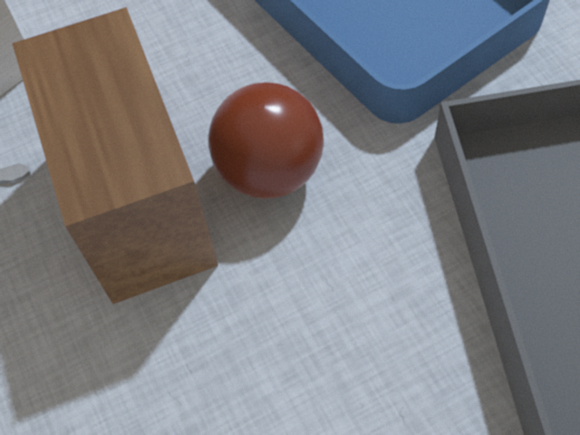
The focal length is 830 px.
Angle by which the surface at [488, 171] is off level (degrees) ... 0 deg
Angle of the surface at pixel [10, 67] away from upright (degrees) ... 0 deg
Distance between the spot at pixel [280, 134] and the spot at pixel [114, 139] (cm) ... 5.4cm
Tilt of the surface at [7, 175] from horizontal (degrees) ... 2 deg
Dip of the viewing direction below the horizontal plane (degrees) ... 62 deg
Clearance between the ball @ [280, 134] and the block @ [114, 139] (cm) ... 1.0cm
